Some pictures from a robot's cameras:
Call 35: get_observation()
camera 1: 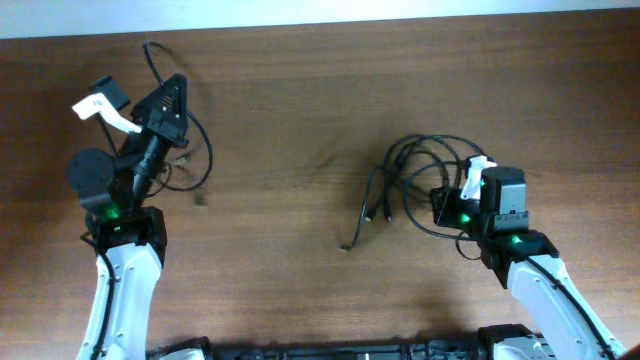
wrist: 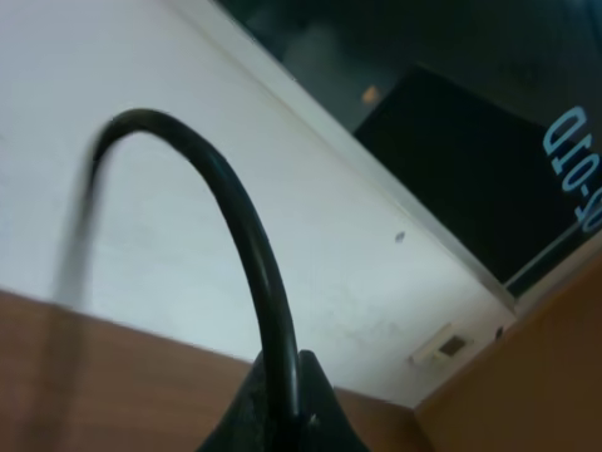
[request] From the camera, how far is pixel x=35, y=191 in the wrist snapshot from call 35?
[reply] Approximately 40.5 cm
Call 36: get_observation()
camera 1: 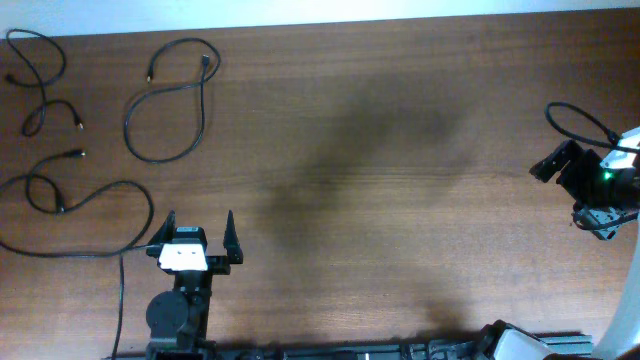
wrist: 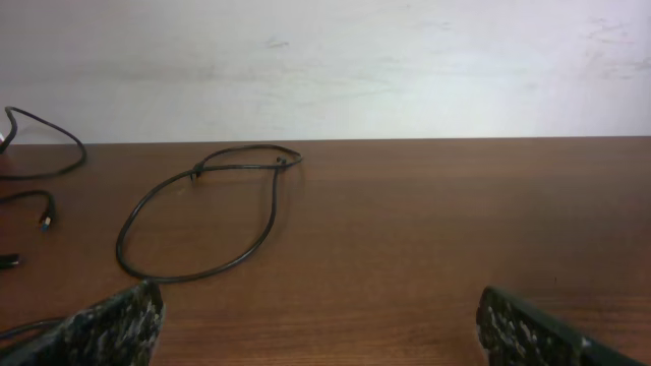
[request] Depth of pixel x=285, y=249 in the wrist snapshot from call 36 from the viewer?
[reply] Approximately 36.5 cm
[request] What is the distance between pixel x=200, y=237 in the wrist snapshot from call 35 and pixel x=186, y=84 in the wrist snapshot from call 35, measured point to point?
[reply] Approximately 19.2 cm
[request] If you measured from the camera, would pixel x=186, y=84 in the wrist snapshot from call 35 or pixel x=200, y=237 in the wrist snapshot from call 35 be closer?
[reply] Pixel x=186, y=84 in the wrist snapshot from call 35
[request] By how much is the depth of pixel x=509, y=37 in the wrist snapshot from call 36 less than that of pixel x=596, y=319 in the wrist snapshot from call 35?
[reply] 35.3 cm
